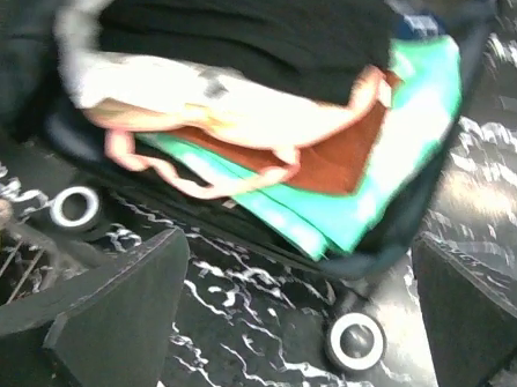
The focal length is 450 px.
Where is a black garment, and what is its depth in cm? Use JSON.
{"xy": [300, 39], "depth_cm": 42.2}
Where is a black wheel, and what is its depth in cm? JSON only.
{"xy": [354, 342], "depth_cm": 41.2}
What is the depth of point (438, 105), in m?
0.443
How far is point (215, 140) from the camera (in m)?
0.430
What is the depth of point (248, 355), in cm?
45.6
